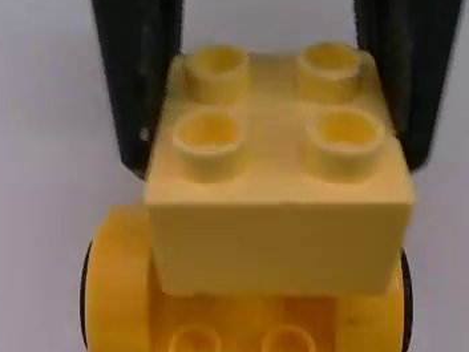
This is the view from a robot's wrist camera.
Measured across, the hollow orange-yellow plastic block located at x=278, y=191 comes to 0.033 m.
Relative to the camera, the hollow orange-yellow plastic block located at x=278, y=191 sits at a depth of 0.064 m.
